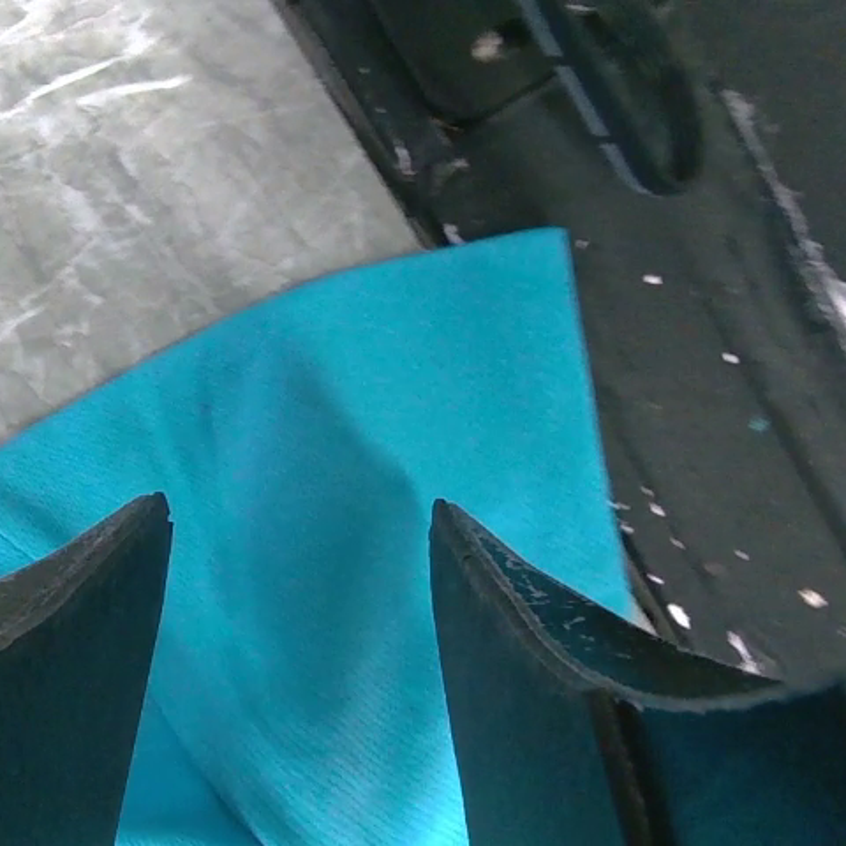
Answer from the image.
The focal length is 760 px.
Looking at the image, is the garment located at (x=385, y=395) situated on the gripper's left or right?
Right
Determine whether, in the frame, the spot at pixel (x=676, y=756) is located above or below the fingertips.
Below
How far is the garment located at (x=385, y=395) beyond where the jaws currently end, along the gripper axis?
27 mm
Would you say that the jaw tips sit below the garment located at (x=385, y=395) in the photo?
Yes
